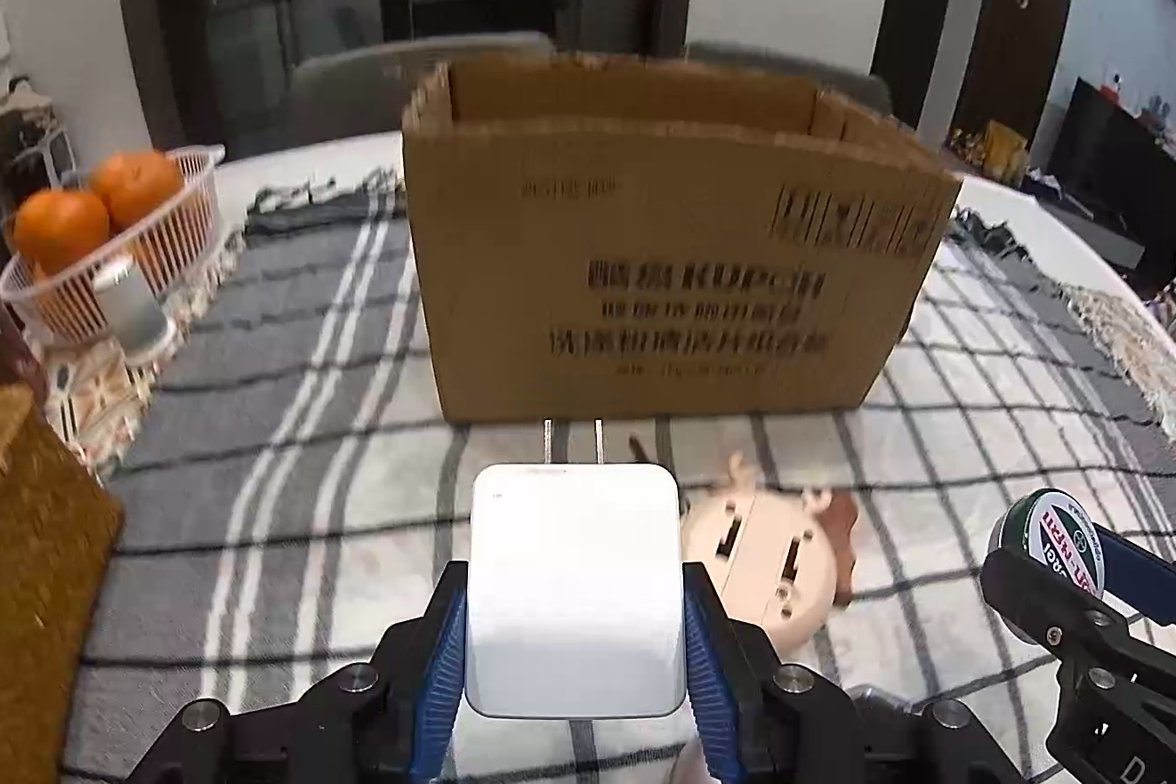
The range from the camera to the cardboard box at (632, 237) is 18.7 cm.
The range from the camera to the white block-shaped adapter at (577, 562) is 10.6 cm.
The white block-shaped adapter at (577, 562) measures 4.2 cm across.
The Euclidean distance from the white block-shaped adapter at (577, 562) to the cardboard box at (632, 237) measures 12.8 cm.
